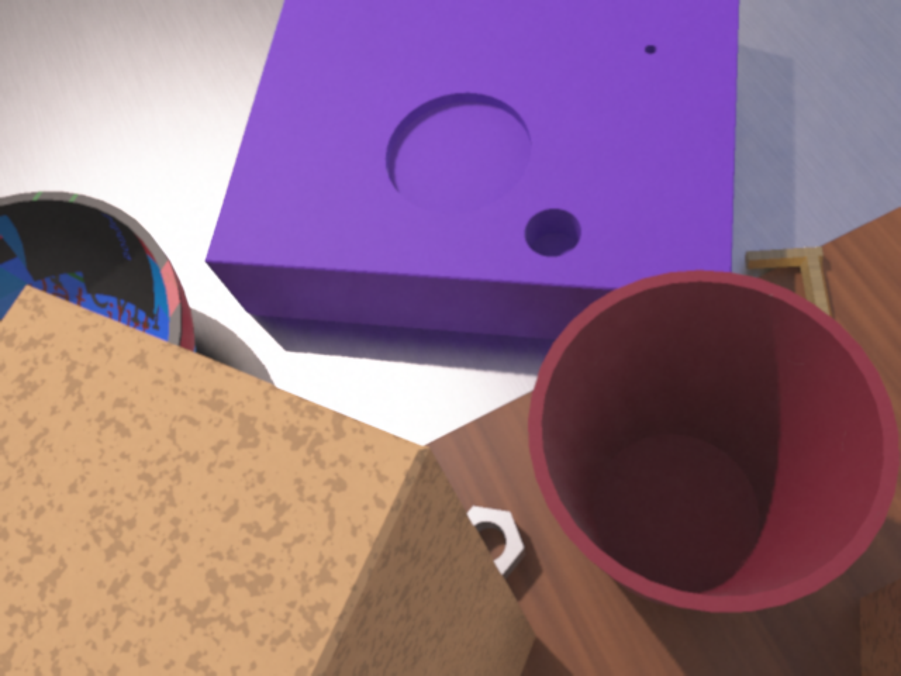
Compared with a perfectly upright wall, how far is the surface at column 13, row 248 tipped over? 23°.
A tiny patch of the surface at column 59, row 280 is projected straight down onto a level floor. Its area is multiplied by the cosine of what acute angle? 48°.
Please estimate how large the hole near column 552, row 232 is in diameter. 1.7 centimetres.
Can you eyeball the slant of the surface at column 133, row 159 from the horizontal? 0°.
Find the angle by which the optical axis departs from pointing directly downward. 26°.
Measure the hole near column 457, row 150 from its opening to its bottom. 0.5 centimetres.
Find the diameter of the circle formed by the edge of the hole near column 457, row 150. 4.8 centimetres.
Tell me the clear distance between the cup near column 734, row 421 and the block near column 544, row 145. 2.2 centimetres.
